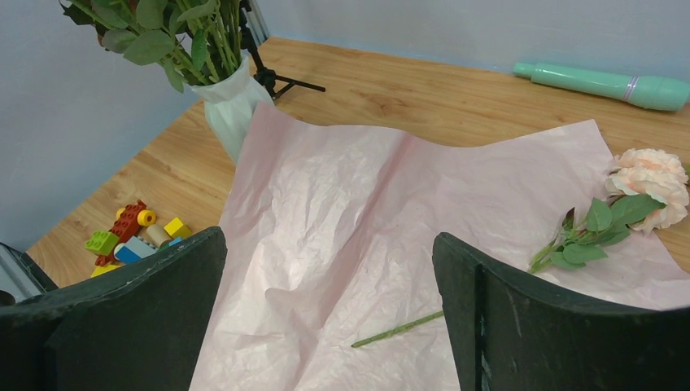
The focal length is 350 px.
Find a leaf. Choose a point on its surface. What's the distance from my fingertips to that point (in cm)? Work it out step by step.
Where the fingertips would meet: pixel (327, 235), depth: about 14.9 cm
Leaf: pixel (151, 45), depth: about 27.8 cm
Ahead = object depth - fingertip depth = 27.8 - 14.9 = 12.9 cm
Right of the fingertips: about -14.7 cm
Down from the fingertips: about -13.7 cm
Straight-line distance = sqrt(ahead^2 + right^2 + down^2) = sqrt(12.9^2 + (-14.7)^2 + (-13.7)^2) = 23.9 cm
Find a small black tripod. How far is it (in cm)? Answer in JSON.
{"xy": [262, 71], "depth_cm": 66.7}
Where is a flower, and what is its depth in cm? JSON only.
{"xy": [638, 179], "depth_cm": 38.1}
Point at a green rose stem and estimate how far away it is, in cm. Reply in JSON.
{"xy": [406, 327], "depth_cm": 39.5}
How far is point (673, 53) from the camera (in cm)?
47.9
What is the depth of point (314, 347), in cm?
40.6
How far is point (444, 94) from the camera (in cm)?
63.0
